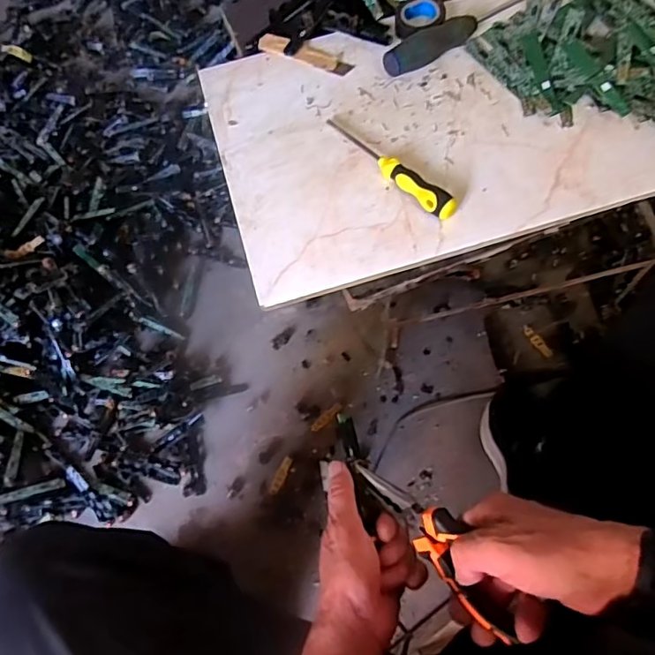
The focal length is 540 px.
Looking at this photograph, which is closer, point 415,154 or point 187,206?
point 415,154

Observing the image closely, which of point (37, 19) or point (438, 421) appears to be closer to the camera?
point (438, 421)

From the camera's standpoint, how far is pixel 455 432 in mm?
846

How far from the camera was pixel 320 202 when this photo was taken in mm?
496

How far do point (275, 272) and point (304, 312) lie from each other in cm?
48.6

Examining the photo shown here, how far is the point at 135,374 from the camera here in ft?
2.859

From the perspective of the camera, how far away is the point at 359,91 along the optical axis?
0.544 m

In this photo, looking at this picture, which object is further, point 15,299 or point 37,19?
point 37,19

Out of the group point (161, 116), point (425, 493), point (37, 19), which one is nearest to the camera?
point (425, 493)

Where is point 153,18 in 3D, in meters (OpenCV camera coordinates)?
(-0.379, -0.670, 1.179)

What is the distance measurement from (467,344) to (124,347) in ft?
1.881

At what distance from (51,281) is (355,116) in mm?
582

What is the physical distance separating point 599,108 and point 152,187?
2.529ft

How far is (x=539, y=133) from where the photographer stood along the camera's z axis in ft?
1.665

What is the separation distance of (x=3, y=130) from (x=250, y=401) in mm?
764

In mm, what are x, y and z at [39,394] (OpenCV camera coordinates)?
(-469, 109, 884)

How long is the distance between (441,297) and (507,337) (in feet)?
0.416

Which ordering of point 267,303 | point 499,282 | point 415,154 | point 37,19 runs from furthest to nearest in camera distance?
point 37,19 → point 499,282 → point 415,154 → point 267,303

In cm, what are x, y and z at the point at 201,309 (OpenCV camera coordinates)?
(-22.1, -3.2, 95.6)

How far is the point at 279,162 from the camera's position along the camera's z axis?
1.684 ft

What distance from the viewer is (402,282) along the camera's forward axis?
475 mm

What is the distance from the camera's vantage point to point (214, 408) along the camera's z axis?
0.879m

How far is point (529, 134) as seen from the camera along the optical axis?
0.508 metres
